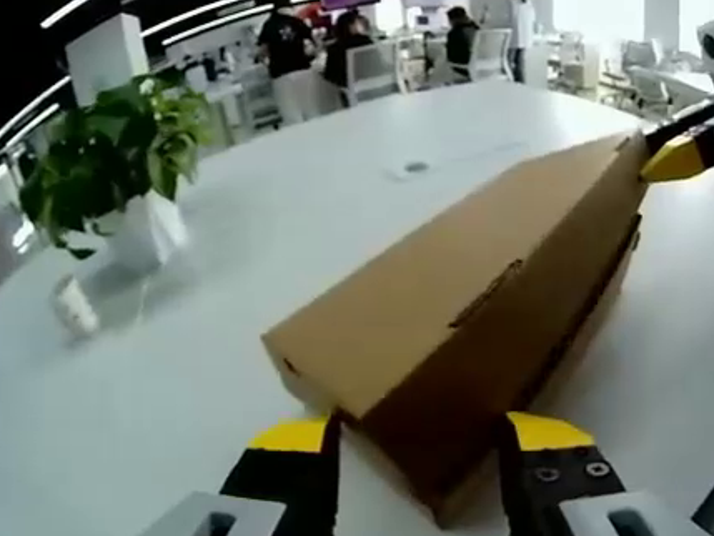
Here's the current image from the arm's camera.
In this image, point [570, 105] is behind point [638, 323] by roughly 52.8 centimetres.
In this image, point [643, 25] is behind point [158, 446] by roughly 237.0 centimetres.
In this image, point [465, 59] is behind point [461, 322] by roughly 248.8 centimetres.
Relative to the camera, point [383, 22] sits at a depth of 426.5 centimetres.
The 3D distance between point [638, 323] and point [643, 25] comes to 527.2 centimetres.
